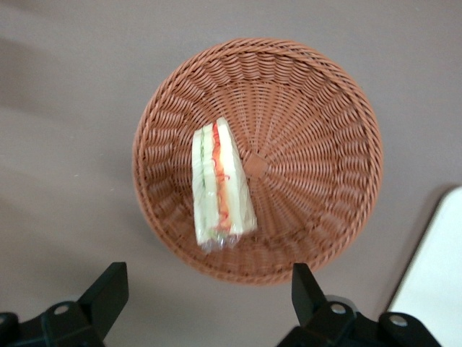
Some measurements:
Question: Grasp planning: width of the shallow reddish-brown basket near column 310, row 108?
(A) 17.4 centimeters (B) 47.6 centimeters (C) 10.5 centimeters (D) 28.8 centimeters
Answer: (D) 28.8 centimeters

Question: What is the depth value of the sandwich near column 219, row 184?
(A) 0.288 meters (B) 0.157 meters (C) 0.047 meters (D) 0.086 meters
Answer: (A) 0.288 meters

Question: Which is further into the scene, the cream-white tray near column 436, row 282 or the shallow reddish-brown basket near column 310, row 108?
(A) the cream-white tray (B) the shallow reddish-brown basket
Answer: (A) the cream-white tray

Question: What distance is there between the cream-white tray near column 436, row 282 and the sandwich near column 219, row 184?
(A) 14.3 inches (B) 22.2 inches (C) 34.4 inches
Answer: (A) 14.3 inches

